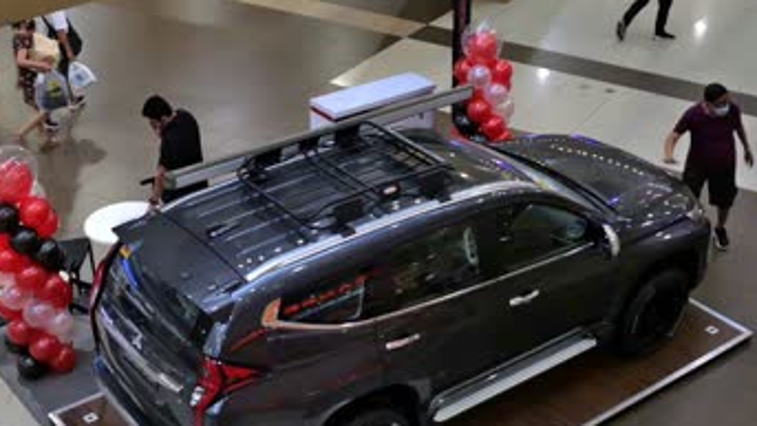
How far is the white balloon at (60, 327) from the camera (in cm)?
677.7
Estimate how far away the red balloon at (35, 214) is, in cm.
664.8
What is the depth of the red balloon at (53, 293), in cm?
671.9
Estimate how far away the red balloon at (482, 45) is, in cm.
889.1
